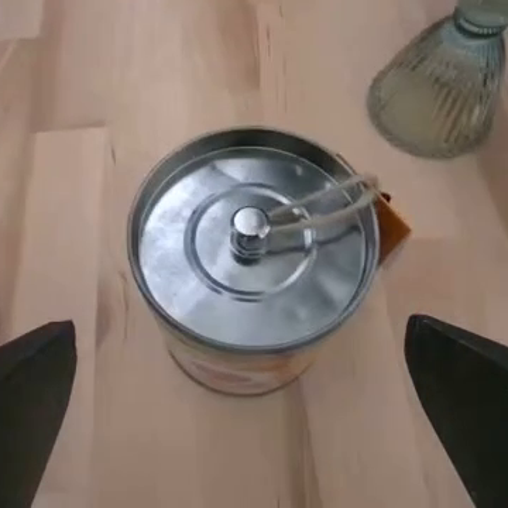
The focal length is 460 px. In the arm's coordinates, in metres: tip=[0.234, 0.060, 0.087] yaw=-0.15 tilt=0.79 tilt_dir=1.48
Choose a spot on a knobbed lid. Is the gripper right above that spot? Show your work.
Knobbed lid: pixel (254, 289)
Where the gripper would land: (244, 353)
Offset right in the image ≈ 0.003 m
Offset up in the image ≈ 0.020 m
Image right, in the arm's axes = (cos(yaw), sin(yaw)) = (cos(-0.15), sin(-0.15)) = (0.989, -0.149)
Image up, in the arm's axes = (-sin(yaw), cos(yaw)) = (0.149, 0.989)
Move = offset right · image right + offset up · image up = 0.003 · (0.989, -0.149) + 0.020 · (0.149, 0.989) = (0.006, 0.019) m
Target = tip + move = (0.234, 0.060) + (0.006, 0.019) = (0.240, 0.079) m
Distance to move = √(0.006² + 0.019²) = 0.01992 m
Lined up (within 0.02 m)? 0.01992 < 0.02, so yes
